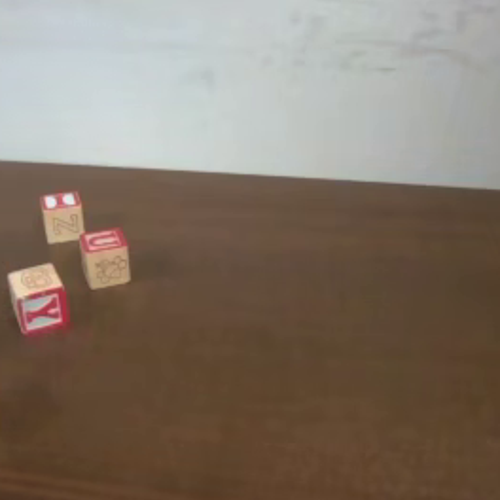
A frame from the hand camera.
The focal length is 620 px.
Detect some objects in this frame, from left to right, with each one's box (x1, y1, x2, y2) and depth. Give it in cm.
wooden alphabet block: [8, 263, 70, 335], 38.6 cm
wooden alphabet block: [40, 191, 83, 244], 49.2 cm
wooden alphabet block: [80, 229, 131, 290], 43.5 cm

